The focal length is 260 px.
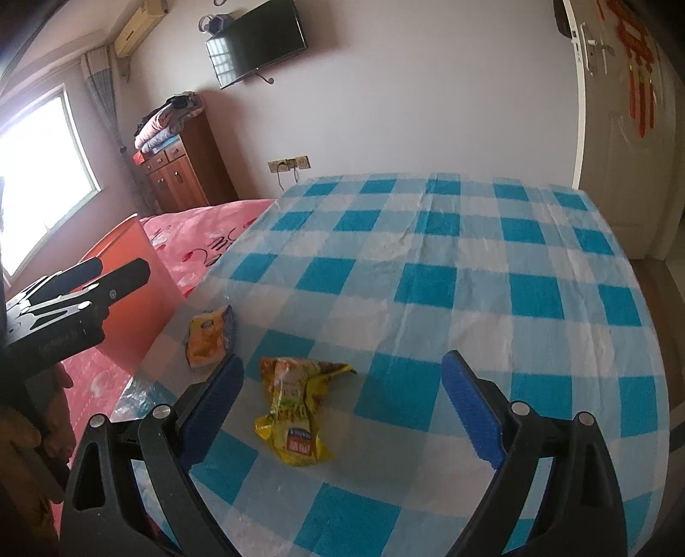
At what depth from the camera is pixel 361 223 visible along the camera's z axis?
0.357 metres

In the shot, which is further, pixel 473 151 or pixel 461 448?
pixel 473 151

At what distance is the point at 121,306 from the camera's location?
25.4cm

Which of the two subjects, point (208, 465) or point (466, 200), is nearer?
point (208, 465)

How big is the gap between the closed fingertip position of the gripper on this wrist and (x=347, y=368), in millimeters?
72

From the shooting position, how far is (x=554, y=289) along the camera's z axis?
20.2 cm

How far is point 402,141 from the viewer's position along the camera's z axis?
4.172 feet

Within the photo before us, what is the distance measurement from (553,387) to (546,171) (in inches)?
56.06

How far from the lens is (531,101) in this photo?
0.792 meters

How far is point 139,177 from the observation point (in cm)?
188.5

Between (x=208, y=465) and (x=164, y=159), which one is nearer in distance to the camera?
(x=208, y=465)

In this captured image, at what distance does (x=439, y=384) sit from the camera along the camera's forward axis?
0.584ft

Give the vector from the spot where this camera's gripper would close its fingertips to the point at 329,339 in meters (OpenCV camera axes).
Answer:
(-0.015, 0.013, 0.104)

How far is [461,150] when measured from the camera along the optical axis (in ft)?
3.833

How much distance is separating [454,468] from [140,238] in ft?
1.443

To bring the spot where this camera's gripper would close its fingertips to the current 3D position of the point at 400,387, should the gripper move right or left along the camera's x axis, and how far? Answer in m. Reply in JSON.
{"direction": "right", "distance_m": 0.040}

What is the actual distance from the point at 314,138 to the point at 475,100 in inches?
38.20

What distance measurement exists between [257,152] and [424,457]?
6.553 feet

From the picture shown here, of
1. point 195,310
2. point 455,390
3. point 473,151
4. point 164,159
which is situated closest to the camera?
point 455,390

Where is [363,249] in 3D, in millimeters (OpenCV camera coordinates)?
(22, -41, 313)

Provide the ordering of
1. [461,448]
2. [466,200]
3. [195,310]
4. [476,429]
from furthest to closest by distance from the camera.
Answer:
[466,200] > [195,310] > [461,448] > [476,429]

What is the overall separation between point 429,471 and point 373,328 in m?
0.130

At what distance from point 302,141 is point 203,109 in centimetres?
93.6

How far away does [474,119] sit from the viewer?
1017 mm

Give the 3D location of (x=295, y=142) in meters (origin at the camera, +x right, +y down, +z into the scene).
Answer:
(-0.328, -0.921, 1.524)

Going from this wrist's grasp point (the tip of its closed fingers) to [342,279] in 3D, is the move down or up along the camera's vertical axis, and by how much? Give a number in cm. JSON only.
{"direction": "up", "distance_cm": 4.1}

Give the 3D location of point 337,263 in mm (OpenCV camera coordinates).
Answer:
(-9, -24, 307)
